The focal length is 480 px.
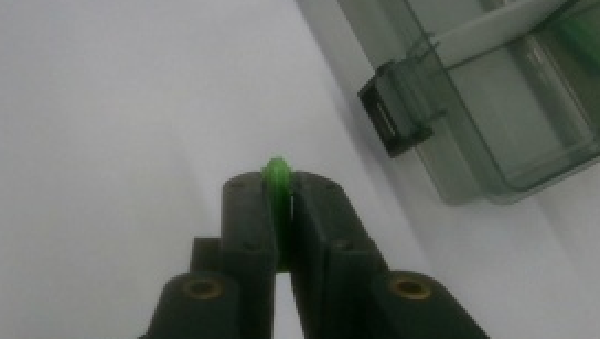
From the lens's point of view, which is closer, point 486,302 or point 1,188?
point 1,188

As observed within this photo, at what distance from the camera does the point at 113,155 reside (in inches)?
6.37

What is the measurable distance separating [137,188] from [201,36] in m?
0.061

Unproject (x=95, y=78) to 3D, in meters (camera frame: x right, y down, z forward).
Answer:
(-0.074, -0.033, 0.166)

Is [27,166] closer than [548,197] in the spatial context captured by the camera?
Yes

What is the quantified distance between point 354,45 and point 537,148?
7.6 cm

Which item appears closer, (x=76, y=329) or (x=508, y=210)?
(x=76, y=329)

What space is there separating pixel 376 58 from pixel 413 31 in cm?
2.9

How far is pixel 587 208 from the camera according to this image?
0.613 ft

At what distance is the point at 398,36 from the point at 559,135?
0.263 feet

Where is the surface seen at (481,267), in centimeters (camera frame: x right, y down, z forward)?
(6.2, 3.4, 17.6)

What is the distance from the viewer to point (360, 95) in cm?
17.4

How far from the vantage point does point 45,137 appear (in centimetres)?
15.9

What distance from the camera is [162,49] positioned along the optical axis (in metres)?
0.172

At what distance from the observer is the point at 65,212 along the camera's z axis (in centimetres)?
15.5

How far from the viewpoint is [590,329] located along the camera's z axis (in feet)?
0.584

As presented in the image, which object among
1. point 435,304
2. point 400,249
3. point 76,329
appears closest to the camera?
point 435,304

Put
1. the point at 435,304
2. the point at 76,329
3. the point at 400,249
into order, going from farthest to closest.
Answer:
the point at 400,249
the point at 76,329
the point at 435,304

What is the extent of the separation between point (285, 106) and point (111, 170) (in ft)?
0.218

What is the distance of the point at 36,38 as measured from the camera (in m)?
0.165

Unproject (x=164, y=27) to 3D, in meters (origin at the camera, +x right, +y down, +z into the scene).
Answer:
(-0.051, -0.053, 0.174)

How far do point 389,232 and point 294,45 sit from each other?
77 mm

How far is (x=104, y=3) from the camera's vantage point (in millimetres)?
172
